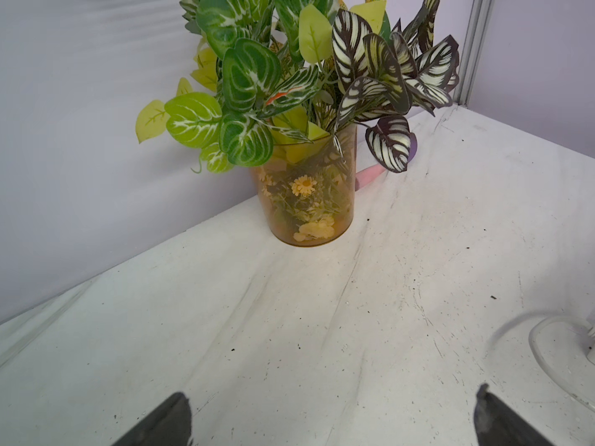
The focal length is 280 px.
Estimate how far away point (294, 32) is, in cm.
23.6
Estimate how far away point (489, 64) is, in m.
0.670
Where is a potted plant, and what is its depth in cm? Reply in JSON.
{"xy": [307, 69], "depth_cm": 23.2}
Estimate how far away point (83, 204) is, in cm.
38.9
